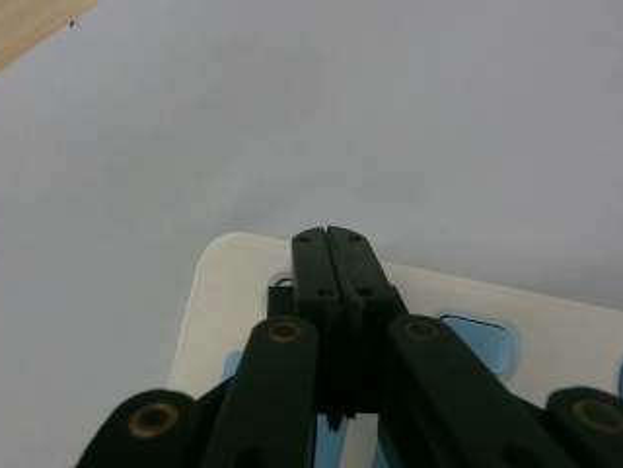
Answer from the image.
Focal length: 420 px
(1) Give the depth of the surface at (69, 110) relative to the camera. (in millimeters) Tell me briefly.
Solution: The z-distance from the camera to the surface at (69, 110) is 165 millimeters.
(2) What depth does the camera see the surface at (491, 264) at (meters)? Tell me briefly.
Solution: The surface at (491, 264) appears at a camera distance of 0.135 meters.
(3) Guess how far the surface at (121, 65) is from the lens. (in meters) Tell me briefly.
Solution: The surface at (121, 65) appears at a camera distance of 0.165 meters.
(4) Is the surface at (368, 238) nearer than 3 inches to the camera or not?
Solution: No.
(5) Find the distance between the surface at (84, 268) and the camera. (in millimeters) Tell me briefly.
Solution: The camera is separated from the surface at (84, 268) by 153 millimeters.
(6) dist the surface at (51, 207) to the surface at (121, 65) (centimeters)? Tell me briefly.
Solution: The surface at (51, 207) and the surface at (121, 65) are 6.3 centimeters apart.
